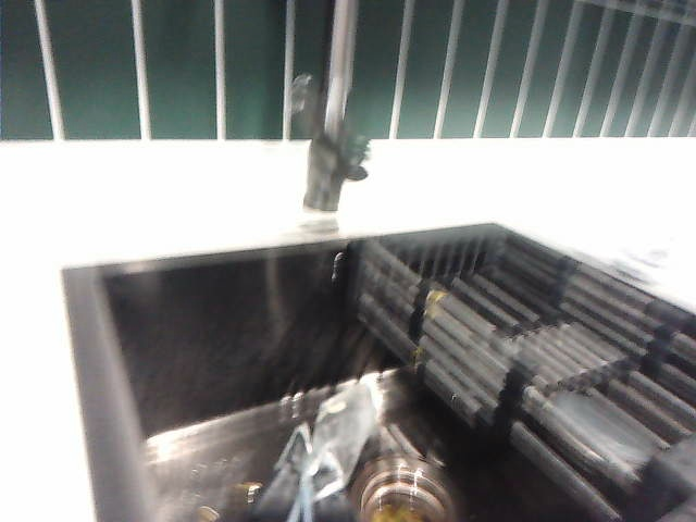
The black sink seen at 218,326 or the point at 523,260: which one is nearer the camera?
The black sink seen at 218,326
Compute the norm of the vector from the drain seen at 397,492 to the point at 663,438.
~23.4 cm
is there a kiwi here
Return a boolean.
False
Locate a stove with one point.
I can't tell, because I don't see any stove.
